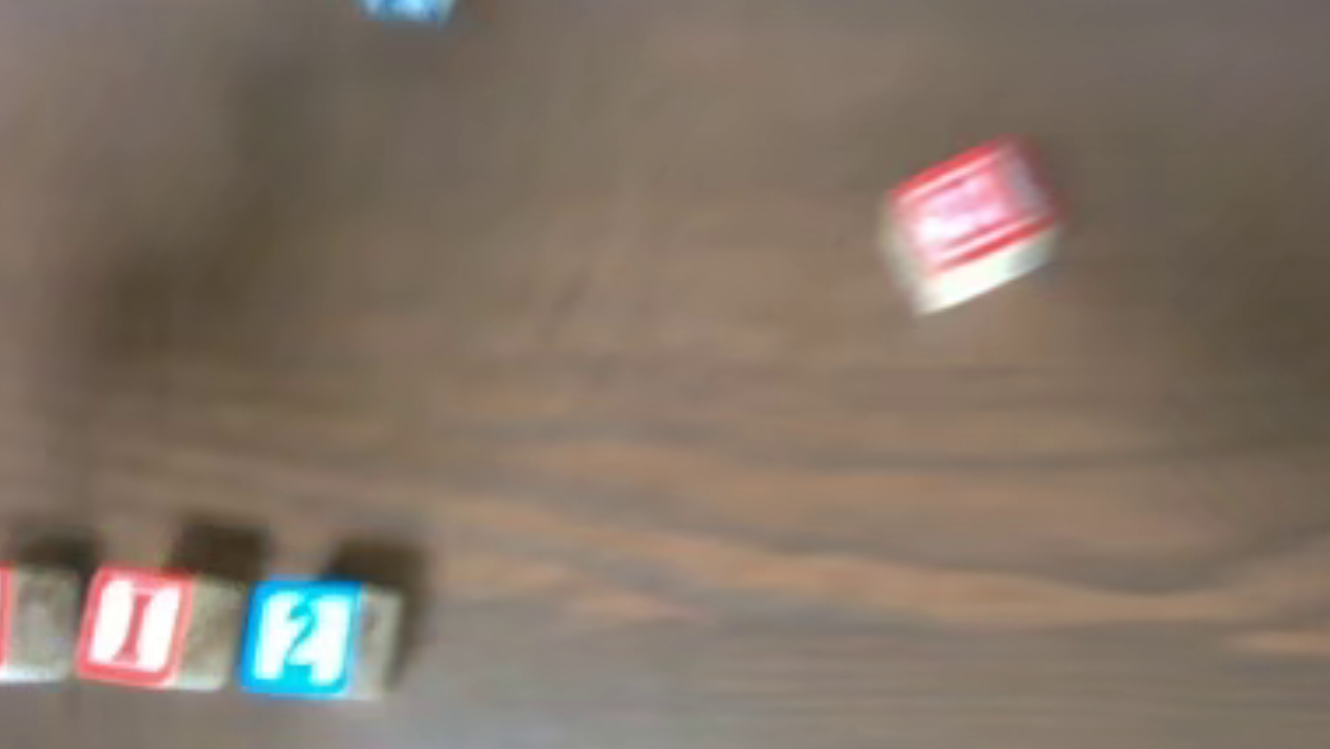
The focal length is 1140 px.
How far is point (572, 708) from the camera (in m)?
0.326
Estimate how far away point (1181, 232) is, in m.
0.334
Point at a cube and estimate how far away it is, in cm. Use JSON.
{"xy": [971, 225], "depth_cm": 31.0}
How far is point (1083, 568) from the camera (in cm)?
31.7
